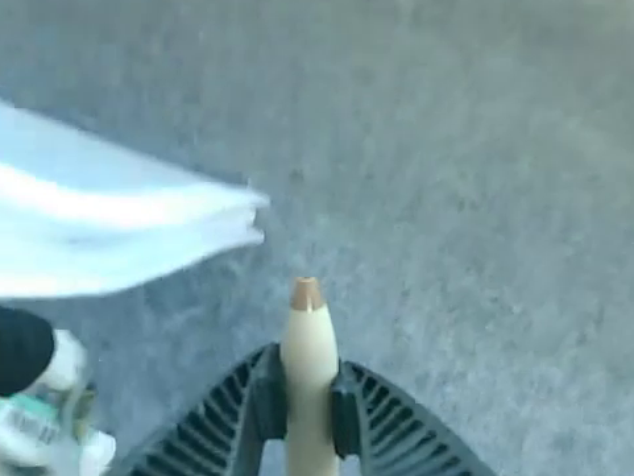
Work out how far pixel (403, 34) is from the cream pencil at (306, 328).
0.273 m.
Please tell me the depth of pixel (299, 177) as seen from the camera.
0.299 m.
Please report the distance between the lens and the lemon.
I can't find the lemon in this picture.
